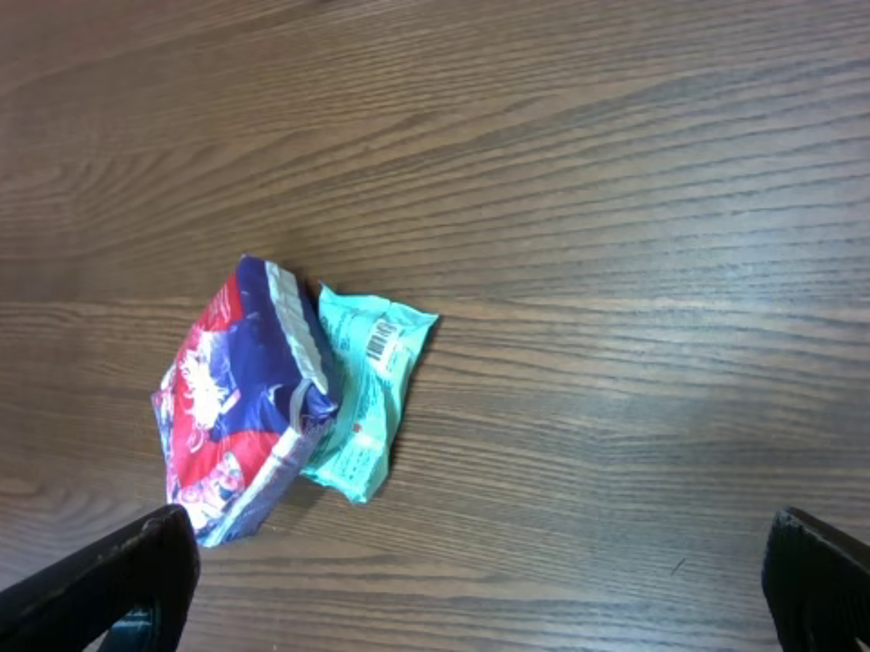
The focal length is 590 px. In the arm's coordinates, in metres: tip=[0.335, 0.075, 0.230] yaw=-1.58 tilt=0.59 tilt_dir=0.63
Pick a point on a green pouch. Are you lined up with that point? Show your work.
Green pouch: pixel (376, 328)
Spot straight below the gripper: (644, 402)
Gap right in the picture ≈ -0.156 m
Gap up in the picture ≈ 0.041 m
Picture right, in the arm's axes = (cos(yaw), sin(yaw)) = (cos(-1.58), sin(-1.58)) = (-0.009, -1.000)
Picture up, in the arm's axes = (-sin(yaw), cos(yaw)) = (1.000, -0.009)
Move = gap right × picture right + gap up × picture up = -0.156 × (-0.009, -1.000) + 0.041 × (1.000, -0.009) = (0.042, 0.156) m
New position = tip + move = (0.335, 0.075) + (0.042, 0.156) = (0.377, 0.231) m
Distance to move = √(0.042² + 0.156²) = 0.162 m
Lined up (within 0.02 m)? 0.162 ≥ 0.02, so no
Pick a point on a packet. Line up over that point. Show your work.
Packet: pixel (247, 401)
Spot straight below the gripper: (644, 402)
Gap right in the picture ≈ -0.202 m
Gap up in the picture ≈ 0.000 m
Picture right, in the arm's axes = (cos(yaw), sin(yaw)) = (cos(-1.58), sin(-1.58)) = (-0.009, -1.000)
Picture up, in the arm's axes = (-sin(yaw), cos(yaw)) = (1.000, -0.009)
Move = gap right × picture right + gap up × picture up = -0.202 × (-0.009, -1.000) + 0.000 × (1.000, -0.009) = (0.002, 0.202) m
New position = tip + move = (0.335, 0.075) + (0.002, 0.202) = (0.337, 0.277) m
Distance to move = √(0.002² + 0.202²) = 0.202 m
Lined up before the move (within 0.02 m)? 0.202 ≥ 0.02, so no
